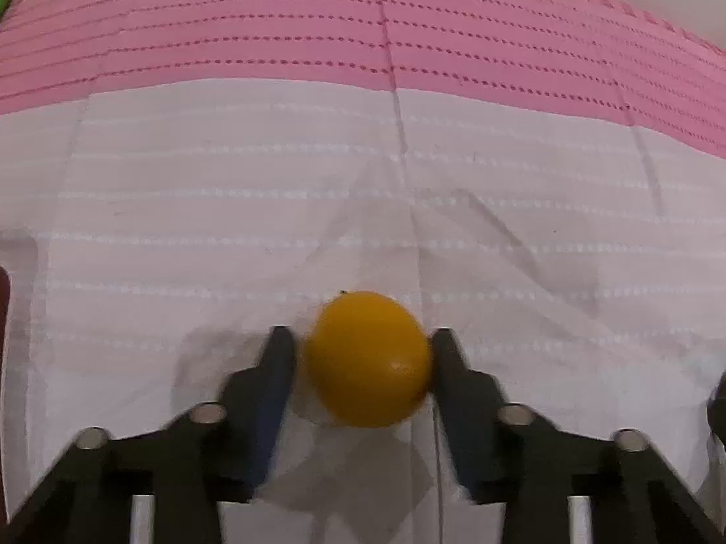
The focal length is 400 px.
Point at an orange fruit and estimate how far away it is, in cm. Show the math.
Position in the image: (366, 352)
Endpoints: (305, 359), (430, 359)
Span in pixels = 430 - 305 = 125 px
Actual span: about 3.4 cm
Distance from the camera = focal length * actual span / span in pixels = 400 * 3.4 / 125 = 10.9 cm
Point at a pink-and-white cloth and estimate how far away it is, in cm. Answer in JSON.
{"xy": [189, 149], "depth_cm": 15.2}
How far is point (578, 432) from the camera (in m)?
0.120
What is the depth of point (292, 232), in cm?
14.2
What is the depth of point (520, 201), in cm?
15.6
